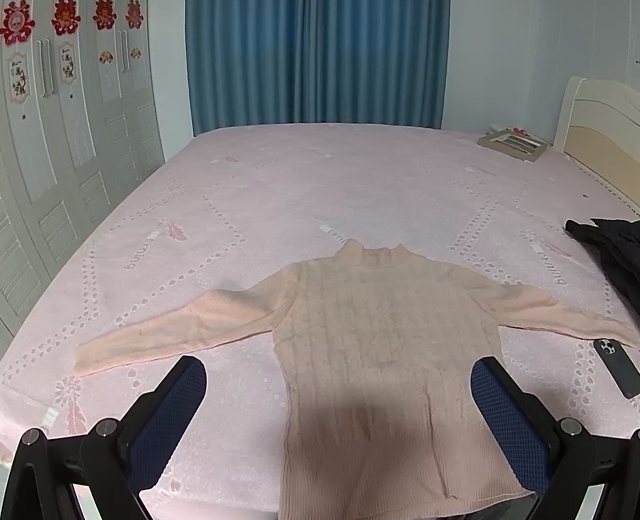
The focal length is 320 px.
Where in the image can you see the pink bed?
(344, 179)

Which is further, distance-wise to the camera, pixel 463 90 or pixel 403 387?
pixel 463 90

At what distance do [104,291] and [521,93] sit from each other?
2.86m

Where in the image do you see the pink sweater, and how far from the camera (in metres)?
(376, 374), 0.412 metres

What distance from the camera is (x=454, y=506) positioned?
253 mm

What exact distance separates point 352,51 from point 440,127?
86.2 cm

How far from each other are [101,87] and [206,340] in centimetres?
194.1

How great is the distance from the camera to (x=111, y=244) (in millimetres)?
729

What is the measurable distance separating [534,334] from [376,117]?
204.1 centimetres

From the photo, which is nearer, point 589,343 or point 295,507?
point 295,507

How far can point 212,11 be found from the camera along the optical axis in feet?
5.42

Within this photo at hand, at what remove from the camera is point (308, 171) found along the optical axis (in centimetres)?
105.3

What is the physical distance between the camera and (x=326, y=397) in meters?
0.39

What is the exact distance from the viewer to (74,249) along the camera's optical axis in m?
1.37

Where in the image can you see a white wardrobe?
(10, 142)

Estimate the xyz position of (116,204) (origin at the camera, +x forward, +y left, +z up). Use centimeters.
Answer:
(177.7, 135.6, 37.7)

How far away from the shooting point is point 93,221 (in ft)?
5.07

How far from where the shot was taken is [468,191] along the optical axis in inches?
36.97

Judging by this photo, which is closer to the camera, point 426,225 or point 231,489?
point 231,489

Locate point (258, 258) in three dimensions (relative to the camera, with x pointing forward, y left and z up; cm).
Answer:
(66.2, 12.9, 0.4)
